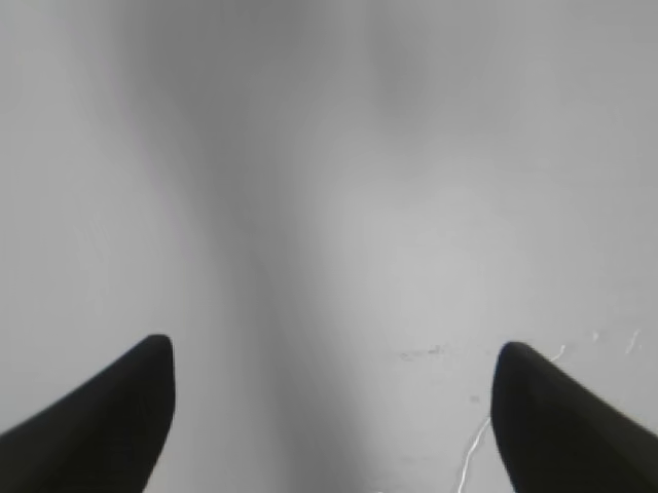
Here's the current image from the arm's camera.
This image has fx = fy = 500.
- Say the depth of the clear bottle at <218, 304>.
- No clear bottle in this image.
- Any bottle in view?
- No.
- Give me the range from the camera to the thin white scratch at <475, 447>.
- ~256 mm.
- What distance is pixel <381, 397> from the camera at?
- ~254 mm.
